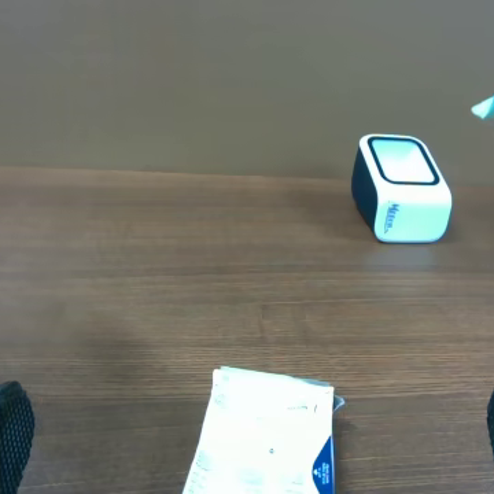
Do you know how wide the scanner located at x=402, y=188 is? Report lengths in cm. About 11.3 cm across.
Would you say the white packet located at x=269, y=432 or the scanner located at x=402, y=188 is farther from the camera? It's the scanner.
